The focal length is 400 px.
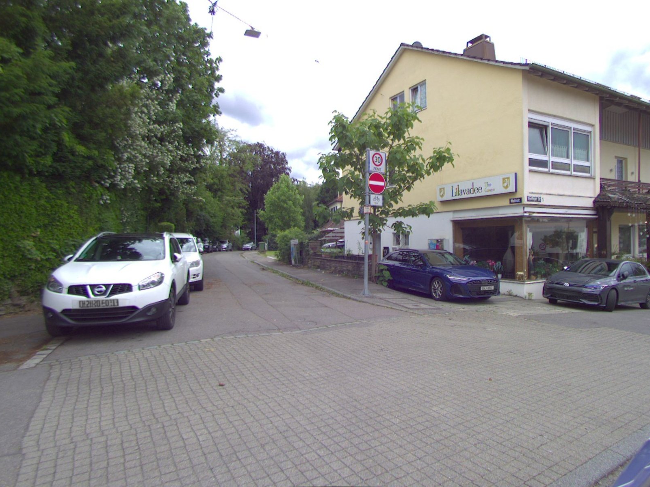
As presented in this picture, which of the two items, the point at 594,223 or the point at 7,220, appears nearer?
the point at 7,220

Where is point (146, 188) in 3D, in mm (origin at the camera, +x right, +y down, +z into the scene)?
(-6006, -1796, 13809)

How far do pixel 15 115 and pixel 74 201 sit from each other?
9.49ft

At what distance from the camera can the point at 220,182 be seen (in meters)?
56.5

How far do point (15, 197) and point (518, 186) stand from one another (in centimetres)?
1310

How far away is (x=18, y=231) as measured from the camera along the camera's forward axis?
802cm

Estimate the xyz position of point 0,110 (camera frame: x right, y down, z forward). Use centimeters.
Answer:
(-485, -191, 619)

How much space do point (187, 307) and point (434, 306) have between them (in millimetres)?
5671

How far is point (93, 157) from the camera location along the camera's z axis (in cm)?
961

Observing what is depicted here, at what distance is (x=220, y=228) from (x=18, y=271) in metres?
49.1

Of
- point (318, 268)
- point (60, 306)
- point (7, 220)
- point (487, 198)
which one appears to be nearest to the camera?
point (60, 306)

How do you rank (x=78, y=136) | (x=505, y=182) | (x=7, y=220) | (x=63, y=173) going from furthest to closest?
(x=505, y=182) → (x=78, y=136) → (x=63, y=173) → (x=7, y=220)

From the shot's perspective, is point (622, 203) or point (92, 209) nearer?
point (92, 209)

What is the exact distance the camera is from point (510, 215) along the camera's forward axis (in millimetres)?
13086

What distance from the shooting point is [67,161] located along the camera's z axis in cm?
889

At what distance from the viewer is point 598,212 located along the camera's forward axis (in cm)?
1461

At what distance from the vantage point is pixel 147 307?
20.1ft

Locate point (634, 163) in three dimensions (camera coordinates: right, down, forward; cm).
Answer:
(1471, -367, 1864)

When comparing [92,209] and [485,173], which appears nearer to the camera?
[92,209]

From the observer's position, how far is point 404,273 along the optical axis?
13.3 m

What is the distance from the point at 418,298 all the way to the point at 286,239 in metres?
12.6

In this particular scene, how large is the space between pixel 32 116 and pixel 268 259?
2007 centimetres

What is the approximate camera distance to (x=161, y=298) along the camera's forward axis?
6.34m
